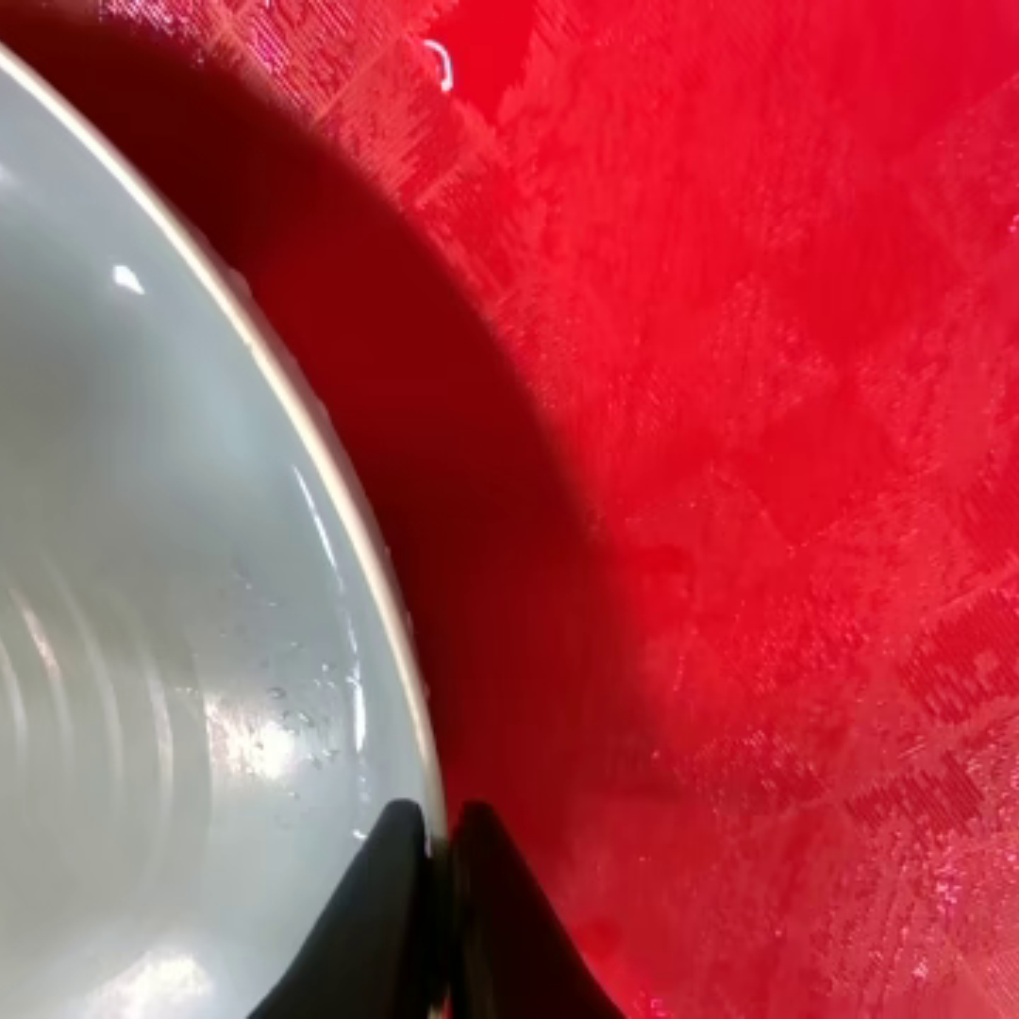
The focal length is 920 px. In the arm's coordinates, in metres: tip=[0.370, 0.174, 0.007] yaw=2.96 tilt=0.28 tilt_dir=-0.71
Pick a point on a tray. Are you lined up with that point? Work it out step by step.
Tray: at (901, 423)
Going straight down, the gripper lands at: (465, 773)
Gap right in the picture ≈ 0.041 m
Gap up in the picture ≈ 0.044 m
Picture right, in the arm's axes = (cos(yaw), sin(yaw)) = (cos(2.96), sin(2.96)) = (-0.984, 0.181)
Picture up, in the arm's axes = (-sin(yaw), cos(yaw)) = (-0.181, -0.984)
Move = gap right × picture right + gap up × picture up = 0.041 × (-0.984, 0.181) + 0.044 × (-0.181, -0.984) = (-0.048, -0.036) m
Goal = tip + move = (0.370, 0.174) + (-0.048, -0.036) = (0.322, 0.138) m
Distance to move = √((-0.048)² + (-0.036)²) = 0.060 m
Lined up (within 0.02 m)? 0.060 ≥ 0.02, so no
